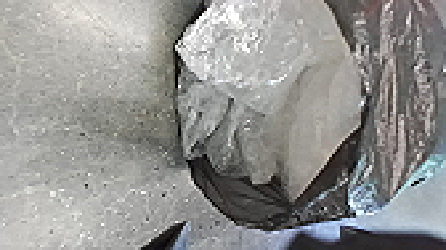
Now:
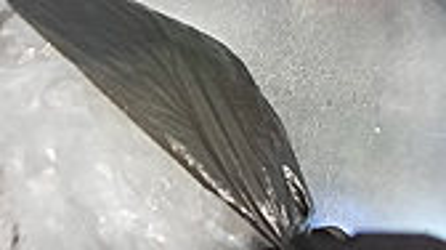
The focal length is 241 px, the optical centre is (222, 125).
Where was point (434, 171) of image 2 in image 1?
out of view
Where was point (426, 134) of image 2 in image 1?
out of view
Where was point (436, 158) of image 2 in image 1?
out of view
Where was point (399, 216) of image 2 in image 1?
out of view
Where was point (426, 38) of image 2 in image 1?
out of view
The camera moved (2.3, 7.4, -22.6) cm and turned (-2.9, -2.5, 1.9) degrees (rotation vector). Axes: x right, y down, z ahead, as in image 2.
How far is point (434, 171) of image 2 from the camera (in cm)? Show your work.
In image 1: out of view, so can't triangulate
Depth ≈ 110.8 cm
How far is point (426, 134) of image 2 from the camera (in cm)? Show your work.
In image 1: out of view, so can't triangulate
Depth ≈ 107.2 cm
